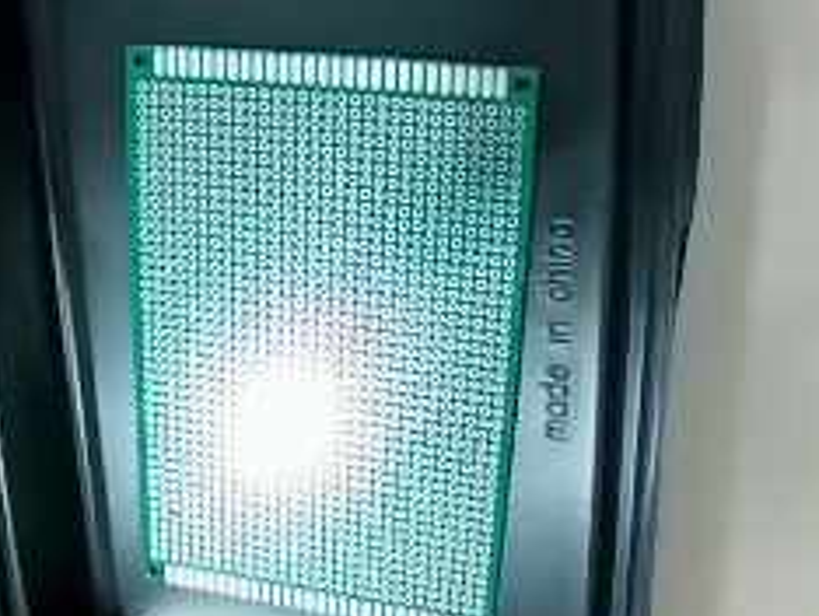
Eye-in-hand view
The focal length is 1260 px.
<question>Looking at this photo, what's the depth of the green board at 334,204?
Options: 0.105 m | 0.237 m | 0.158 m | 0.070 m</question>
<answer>0.237 m</answer>
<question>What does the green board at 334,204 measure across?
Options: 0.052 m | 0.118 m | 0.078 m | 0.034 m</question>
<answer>0.078 m</answer>
